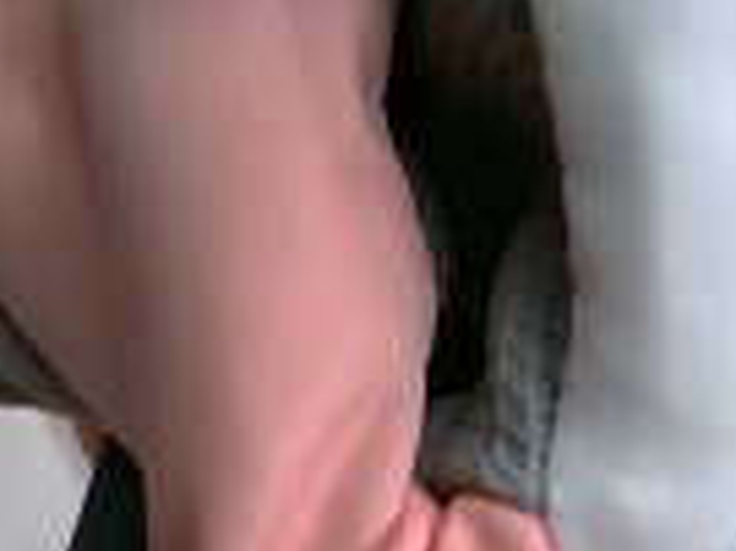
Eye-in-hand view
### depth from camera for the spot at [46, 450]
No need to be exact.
About 12 inches

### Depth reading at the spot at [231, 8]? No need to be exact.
About 3 inches

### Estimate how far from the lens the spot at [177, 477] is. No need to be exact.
About 3 inches

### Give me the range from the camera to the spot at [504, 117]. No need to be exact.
About 3 inches

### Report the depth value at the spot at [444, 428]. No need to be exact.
About 3 inches

